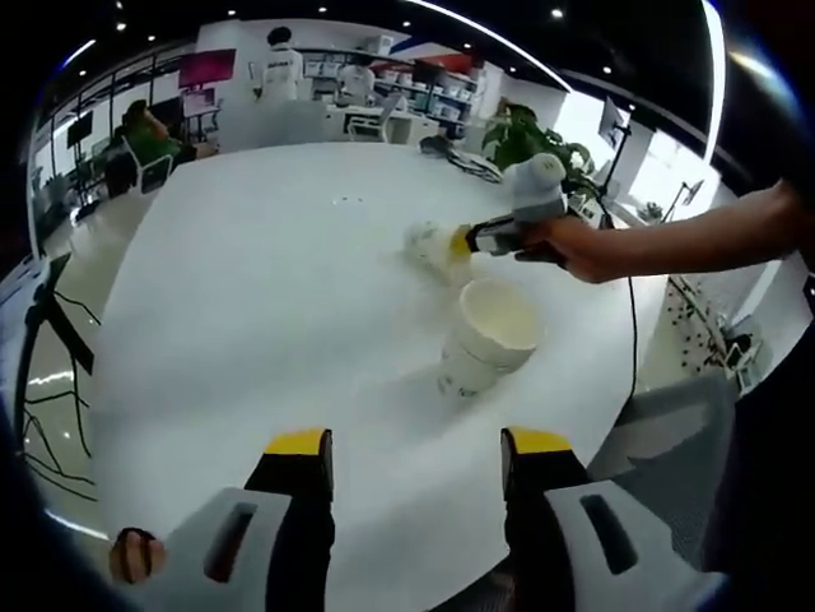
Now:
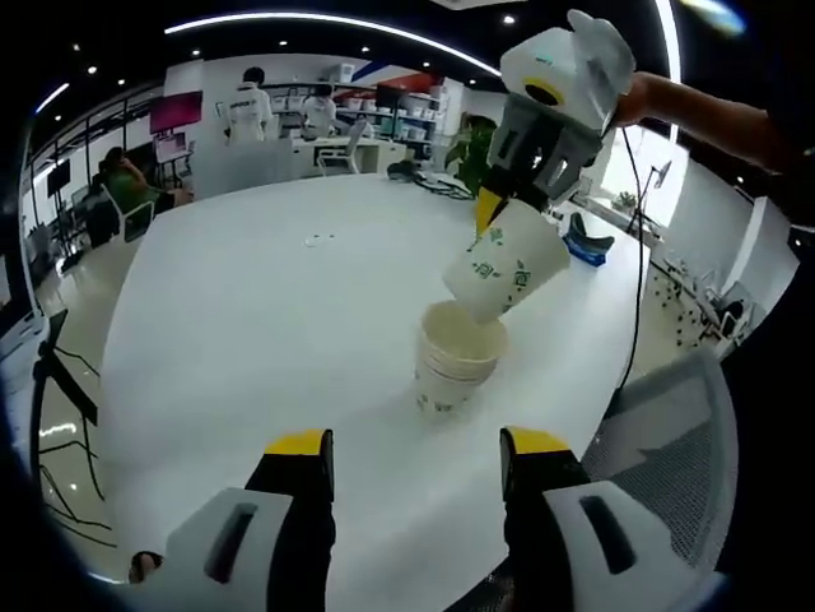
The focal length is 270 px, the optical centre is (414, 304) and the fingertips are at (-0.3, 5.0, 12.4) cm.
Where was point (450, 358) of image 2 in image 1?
[487, 341]
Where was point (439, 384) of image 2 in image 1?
[470, 367]
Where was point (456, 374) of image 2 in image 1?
[490, 359]
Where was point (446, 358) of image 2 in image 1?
[482, 341]
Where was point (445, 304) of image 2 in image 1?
[481, 284]
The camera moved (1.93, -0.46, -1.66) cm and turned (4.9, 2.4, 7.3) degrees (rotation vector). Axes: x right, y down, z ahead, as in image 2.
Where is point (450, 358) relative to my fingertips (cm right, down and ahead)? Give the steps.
Same point in image 1: (487, 341)
Lens distortion: small
With the camera's turn undone = (487, 341) rotated by (-4.9, -2.4, -7.3) degrees = (482, 355)
Disparity in x = 482 − 450 = 32 px
Pixels from centre = 482 − 414 = 68 px
Depth = (focal length × move right − pixels from centre × move ahead) ÷ disparity = (270 × 1.93 − 68 × (-1.66)) ÷ 32 = (521.1 − (-112.88)) ÷ 32 = 633.98 ÷ 32 = 19.8 cm
Right of the camera = (x − centre x) × depth ÷ focal length = (450 − 414) × 19.8 ÷ 270 = 2.6 cm
Down from the camera = (y − centre y) × depth ÷ focal length = (358 − 304) × 19.8 ÷ 270 = 4.0 cm
Offset = (right, down, depth) − fingertips = (2.6, 4.0, 19.8) − (-0.3, 5.0, 12.4) = (2.9, -1.0, 7.4) cm
If I closed now, would that point be between the fingertips? no
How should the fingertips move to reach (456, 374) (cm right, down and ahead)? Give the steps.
Same point in image 1: (490, 359)
Lens distortion: small
With the camera's turn undone = (490, 359) rotated by (-4.9, -2.4, -7.3) degrees = (487, 373)
Disparity in x = 487 − 456 = 31 px
Pixels from centre = 487 − 414 = 73 px
Depth = (focal length × move right − pixels from centre × move ahead) ÷ disparity = (270 × 1.93 − 73 × (-1.66)) ÷ 31 = (521.1 − (-121.18)) ÷ 31 = 642.28 ÷ 31 = 20.7 cm
Right of the camera ≈ 3.3 cm
Down from the camera ≈ 5.5 cm
Offset = (right, down, depth) − fingertips = (3.3, 5.5, 20.7) − (-0.3, 5.0, 12.4) = (3.6, 0.5, 8.3) cm
If I closed now, would that point be between the fingertips? no
